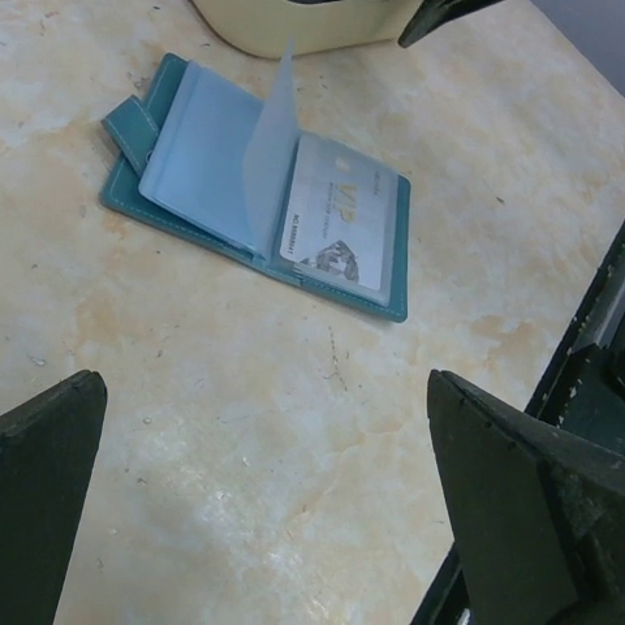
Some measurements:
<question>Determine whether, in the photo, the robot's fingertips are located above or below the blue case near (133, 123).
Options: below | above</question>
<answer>below</answer>
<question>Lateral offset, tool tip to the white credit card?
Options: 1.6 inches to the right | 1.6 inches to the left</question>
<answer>1.6 inches to the right</answer>
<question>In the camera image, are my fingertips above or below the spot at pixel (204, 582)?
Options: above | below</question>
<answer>above</answer>
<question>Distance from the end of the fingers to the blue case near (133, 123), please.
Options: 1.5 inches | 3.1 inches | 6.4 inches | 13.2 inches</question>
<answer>6.4 inches</answer>
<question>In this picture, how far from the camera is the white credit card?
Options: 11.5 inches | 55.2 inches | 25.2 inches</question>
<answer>11.5 inches</answer>
